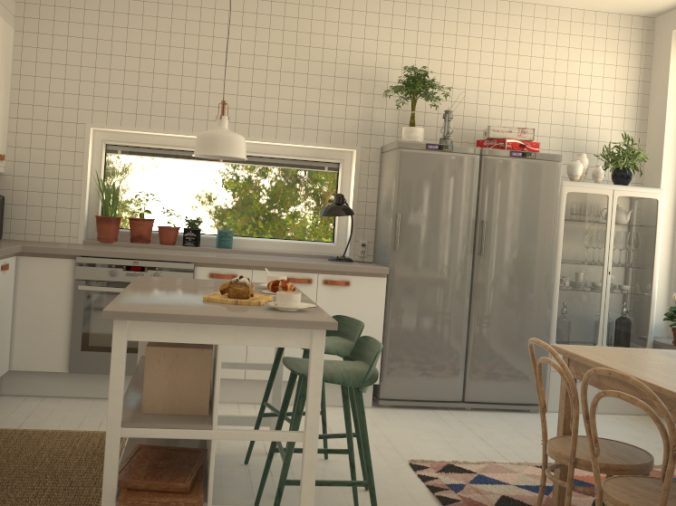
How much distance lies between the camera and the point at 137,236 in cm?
547

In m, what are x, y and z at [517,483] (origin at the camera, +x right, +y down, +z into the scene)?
(0.87, 1.11, 3.92)

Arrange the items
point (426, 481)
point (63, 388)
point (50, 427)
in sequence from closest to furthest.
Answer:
1. point (426, 481)
2. point (50, 427)
3. point (63, 388)

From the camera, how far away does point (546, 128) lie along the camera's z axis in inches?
233

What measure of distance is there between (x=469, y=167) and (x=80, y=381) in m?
2.83

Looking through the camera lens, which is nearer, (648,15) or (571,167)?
(571,167)

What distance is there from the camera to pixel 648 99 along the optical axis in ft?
19.8

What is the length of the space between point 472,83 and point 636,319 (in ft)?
6.66

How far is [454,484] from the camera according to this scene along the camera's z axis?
3.83m

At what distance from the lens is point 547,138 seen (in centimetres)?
593

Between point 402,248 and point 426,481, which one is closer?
point 426,481

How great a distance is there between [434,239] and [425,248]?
0.28 feet

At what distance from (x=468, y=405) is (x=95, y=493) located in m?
2.77

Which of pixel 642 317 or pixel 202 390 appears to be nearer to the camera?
pixel 202 390

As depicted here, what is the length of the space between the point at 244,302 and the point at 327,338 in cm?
84

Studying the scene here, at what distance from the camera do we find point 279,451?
3115 millimetres

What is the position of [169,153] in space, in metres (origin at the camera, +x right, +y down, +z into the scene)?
(-1.20, -0.71, 5.66)

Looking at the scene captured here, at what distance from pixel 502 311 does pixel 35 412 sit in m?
2.98

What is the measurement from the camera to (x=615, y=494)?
8.37ft

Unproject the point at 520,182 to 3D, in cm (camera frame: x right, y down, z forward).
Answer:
(122, -47, 536)

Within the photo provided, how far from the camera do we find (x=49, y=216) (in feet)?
17.7

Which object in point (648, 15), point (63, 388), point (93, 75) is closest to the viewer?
point (63, 388)

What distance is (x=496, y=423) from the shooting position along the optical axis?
514 cm
